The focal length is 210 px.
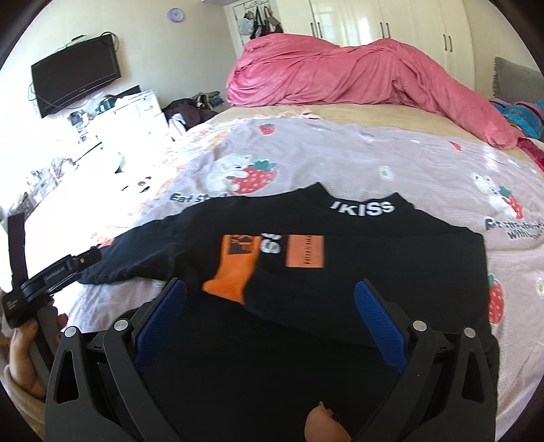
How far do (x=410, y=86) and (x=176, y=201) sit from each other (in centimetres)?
114.2

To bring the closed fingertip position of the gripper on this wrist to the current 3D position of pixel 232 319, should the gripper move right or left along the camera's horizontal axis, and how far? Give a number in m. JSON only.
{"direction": "left", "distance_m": 0.038}

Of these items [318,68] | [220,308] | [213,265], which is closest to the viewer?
[220,308]

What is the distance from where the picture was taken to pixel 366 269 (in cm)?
20.2

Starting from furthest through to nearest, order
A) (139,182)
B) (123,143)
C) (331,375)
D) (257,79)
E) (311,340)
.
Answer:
(123,143) → (257,79) → (139,182) → (311,340) → (331,375)

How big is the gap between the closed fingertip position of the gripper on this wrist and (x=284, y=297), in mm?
78

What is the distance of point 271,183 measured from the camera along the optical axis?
375 millimetres

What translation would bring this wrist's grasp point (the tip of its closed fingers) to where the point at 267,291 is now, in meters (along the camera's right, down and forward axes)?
(-0.004, 0.032, 0.075)

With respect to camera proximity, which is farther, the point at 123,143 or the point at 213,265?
the point at 123,143

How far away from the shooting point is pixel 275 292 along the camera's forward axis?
202mm

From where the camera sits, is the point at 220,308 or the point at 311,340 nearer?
the point at 311,340

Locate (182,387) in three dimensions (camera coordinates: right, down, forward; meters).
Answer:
(-0.076, 0.143, 0.128)

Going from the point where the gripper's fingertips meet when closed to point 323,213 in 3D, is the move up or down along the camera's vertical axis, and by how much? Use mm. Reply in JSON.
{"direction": "up", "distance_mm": 51}

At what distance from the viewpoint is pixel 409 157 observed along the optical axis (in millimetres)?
363

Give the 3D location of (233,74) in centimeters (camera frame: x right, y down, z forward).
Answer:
(-23.7, -96.1, 108.2)

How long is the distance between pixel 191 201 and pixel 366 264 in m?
0.31

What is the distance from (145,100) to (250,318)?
5.557 feet

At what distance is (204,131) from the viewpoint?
801 mm

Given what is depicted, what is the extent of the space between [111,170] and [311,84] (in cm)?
130.9

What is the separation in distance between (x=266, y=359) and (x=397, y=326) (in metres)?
0.13

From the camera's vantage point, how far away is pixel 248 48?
95.2 centimetres

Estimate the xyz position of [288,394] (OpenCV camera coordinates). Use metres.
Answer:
(0.014, 0.135, 0.123)

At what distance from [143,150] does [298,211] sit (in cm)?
148.1

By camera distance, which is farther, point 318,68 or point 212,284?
point 318,68

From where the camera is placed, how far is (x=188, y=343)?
163 millimetres

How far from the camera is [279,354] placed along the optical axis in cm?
15.4

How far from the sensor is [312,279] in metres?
0.21
